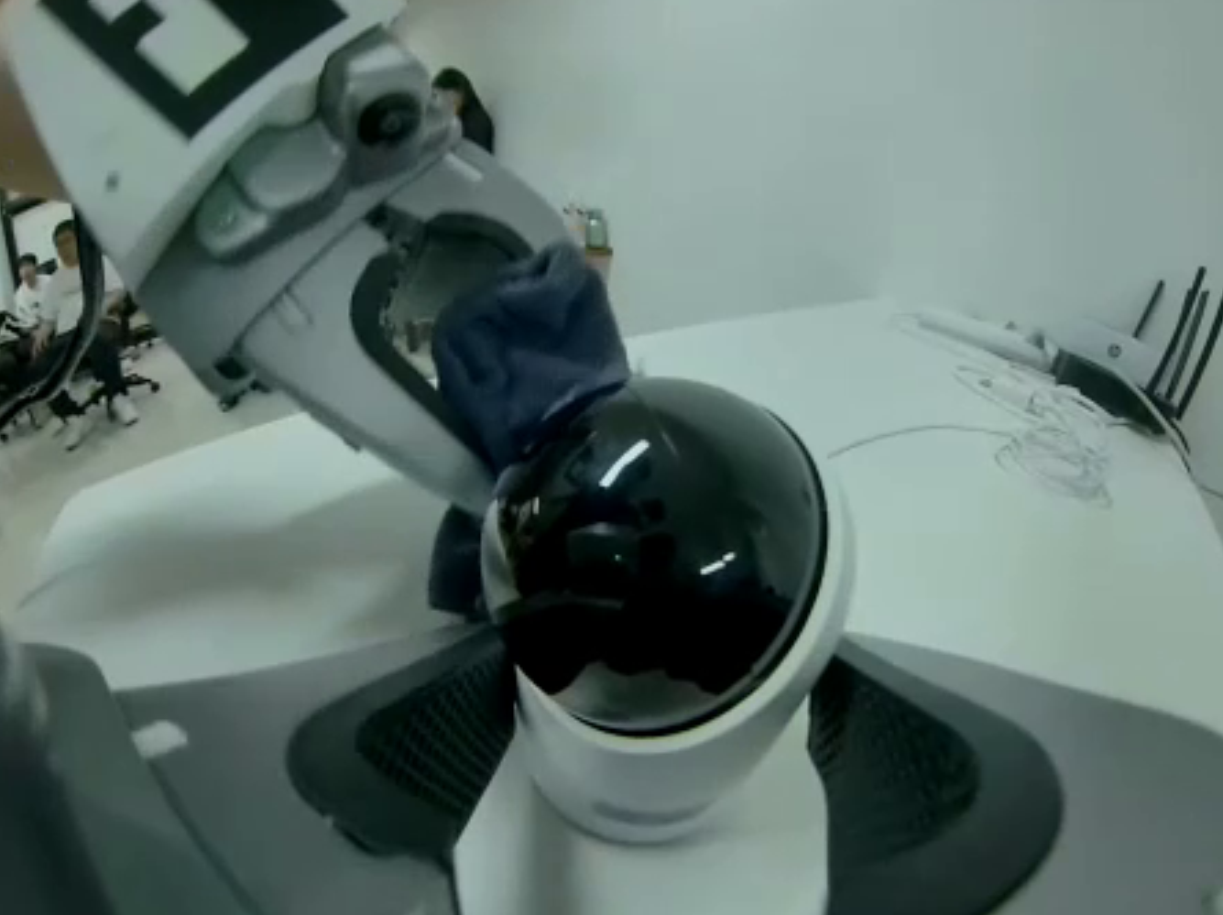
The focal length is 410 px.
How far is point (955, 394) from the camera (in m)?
0.39
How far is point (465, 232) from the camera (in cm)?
11.4
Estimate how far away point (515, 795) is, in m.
0.10
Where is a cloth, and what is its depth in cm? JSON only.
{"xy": [529, 344], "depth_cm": 11.0}
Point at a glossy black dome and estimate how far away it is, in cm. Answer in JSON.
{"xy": [658, 545], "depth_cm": 5.7}
